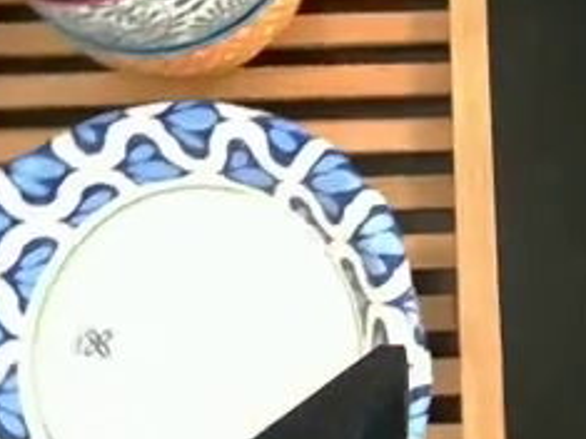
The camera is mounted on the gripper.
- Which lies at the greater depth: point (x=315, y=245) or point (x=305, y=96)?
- Point (x=305, y=96).
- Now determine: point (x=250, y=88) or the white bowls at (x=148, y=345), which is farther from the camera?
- Point (x=250, y=88).
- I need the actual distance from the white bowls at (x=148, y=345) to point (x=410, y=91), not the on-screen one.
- 6.2 inches.
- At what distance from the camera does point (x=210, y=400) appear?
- 12.6 inches.
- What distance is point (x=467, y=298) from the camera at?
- 12.8 inches.
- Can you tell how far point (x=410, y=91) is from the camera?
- 14.6 inches.
